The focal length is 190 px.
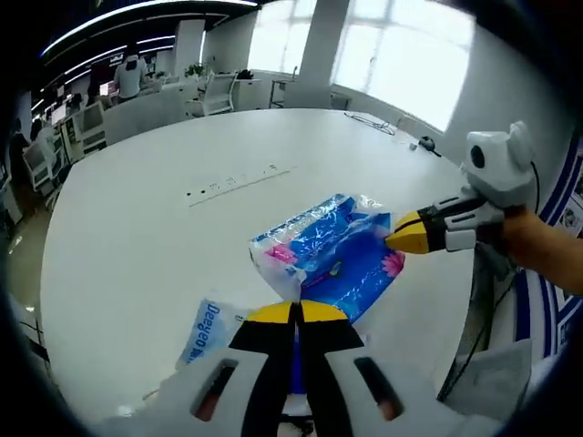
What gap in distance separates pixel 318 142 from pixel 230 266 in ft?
1.911

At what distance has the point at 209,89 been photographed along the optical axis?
1.709 metres

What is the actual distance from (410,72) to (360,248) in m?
2.534

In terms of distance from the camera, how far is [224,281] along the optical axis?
9.83 inches

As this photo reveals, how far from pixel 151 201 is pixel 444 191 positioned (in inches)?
40.45

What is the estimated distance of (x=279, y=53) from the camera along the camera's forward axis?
2.619m

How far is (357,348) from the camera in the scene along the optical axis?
0.201 ft

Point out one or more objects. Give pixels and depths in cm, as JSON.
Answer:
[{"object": "table", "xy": [164, 146], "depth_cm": 50.5}, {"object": "blue tissue pack", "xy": [323, 248], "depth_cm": 14.4}]

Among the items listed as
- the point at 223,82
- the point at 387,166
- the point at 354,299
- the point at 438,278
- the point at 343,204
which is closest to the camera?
the point at 354,299

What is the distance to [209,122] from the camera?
27.72 inches

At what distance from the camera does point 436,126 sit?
1.598m

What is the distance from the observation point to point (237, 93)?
2.576 m

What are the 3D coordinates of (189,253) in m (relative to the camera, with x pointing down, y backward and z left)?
(0.059, -0.268, 0.170)

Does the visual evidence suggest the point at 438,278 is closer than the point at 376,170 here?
Yes

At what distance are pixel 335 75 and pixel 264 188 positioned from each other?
2734 millimetres

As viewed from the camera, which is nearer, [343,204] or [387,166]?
[343,204]

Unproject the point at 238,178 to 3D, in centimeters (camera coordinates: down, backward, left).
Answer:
(-8.8, -43.0, 13.8)

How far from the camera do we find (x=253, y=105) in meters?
2.955
